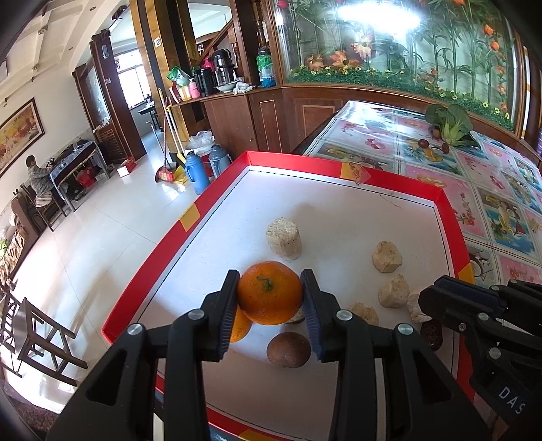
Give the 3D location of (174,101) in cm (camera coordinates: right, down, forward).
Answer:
(-83.5, -107.5, 147.9)

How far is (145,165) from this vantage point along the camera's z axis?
248.4 cm

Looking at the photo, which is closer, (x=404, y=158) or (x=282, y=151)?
(x=404, y=158)

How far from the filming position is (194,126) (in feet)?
5.75

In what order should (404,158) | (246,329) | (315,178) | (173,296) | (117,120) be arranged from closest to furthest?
(246,329), (173,296), (315,178), (404,158), (117,120)

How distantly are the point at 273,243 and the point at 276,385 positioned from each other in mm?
101

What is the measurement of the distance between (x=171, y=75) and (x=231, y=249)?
1820 millimetres

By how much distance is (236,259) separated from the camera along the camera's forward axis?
0.569 feet

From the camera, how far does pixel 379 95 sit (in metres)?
0.93

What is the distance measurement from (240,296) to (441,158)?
1.376 feet

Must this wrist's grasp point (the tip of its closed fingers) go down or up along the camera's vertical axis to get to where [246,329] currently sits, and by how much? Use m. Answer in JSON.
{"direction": "down", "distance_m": 0.032}

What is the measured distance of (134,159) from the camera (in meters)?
2.65

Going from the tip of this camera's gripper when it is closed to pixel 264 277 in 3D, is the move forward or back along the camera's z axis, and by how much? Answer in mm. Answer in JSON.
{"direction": "back", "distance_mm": 32}

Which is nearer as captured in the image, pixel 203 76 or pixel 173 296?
pixel 173 296

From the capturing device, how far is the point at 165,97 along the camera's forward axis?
146.3 cm

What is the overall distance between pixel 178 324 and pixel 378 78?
144.1cm

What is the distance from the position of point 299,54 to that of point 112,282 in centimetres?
198.4

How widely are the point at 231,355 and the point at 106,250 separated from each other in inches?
71.66

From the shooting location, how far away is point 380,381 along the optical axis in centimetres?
8.8

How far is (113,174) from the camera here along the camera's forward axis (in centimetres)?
262.2

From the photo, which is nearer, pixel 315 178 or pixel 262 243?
pixel 262 243

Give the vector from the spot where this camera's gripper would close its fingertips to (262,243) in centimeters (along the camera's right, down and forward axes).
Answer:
(-0.5, -1.7, 5.2)

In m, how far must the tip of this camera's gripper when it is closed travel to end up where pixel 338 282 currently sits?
0.06

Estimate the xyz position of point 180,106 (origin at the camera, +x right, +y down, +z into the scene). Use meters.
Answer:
(-0.791, -1.053, 1.540)

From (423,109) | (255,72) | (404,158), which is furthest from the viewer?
(255,72)

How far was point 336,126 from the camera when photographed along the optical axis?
386 millimetres

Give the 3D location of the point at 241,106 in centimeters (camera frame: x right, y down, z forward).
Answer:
(-18.3, -79.0, 124.5)
